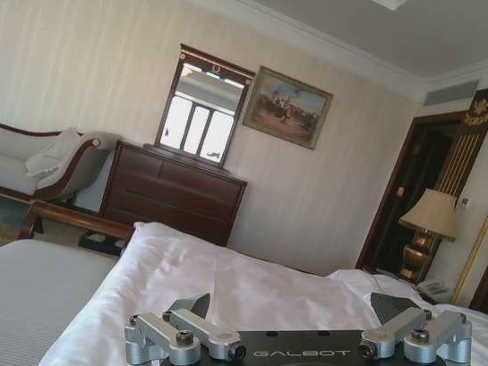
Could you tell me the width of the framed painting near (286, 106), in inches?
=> 32 in
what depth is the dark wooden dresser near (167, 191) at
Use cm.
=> 313 cm
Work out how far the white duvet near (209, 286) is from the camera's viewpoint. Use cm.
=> 119 cm
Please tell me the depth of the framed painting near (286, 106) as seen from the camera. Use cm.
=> 361 cm
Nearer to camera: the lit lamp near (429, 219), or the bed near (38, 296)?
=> the bed
